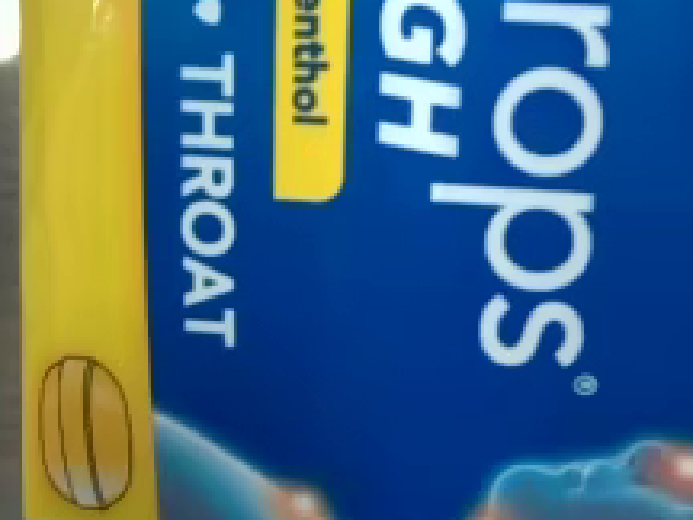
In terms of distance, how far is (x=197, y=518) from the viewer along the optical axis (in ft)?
0.29

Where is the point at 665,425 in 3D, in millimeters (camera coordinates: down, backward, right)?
(13, -80, 25)

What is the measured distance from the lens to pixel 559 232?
7.6 centimetres

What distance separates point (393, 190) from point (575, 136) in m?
0.01

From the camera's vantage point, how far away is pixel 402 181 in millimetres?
77

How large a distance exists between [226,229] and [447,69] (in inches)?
0.82

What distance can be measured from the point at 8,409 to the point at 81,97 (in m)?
0.06

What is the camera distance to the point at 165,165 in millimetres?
80

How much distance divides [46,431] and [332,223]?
0.102 ft

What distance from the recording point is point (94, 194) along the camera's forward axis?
0.268 feet

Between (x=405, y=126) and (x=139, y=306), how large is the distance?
0.084 feet

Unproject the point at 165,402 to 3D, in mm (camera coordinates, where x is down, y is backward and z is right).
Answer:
(11, -85, -14)

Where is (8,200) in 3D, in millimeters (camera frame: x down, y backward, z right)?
(-7, -123, -39)

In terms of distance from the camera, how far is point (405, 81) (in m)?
0.07

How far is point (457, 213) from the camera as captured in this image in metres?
0.08

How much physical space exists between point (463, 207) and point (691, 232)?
0.055 ft

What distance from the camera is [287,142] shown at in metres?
0.08

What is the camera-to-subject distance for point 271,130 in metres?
0.08
